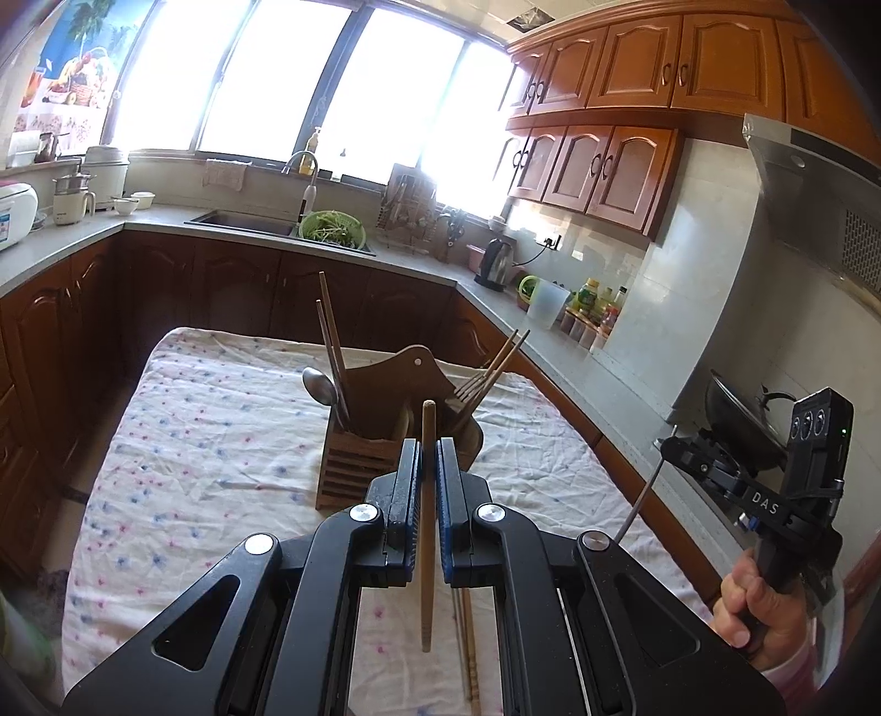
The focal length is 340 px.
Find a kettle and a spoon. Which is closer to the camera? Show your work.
Kettle: pixel (496, 265), depth ≈ 147.0 cm
Spoon: pixel (320, 386), depth ≈ 26.0 cm
Depths: 26.0 < 147.0
Answer: spoon
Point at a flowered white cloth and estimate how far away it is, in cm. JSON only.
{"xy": [193, 441], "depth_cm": 33.7}
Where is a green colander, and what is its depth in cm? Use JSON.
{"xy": [332, 226], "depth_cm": 140.2}
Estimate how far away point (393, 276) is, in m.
1.316
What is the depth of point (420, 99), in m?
1.553
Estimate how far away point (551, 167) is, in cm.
127.4
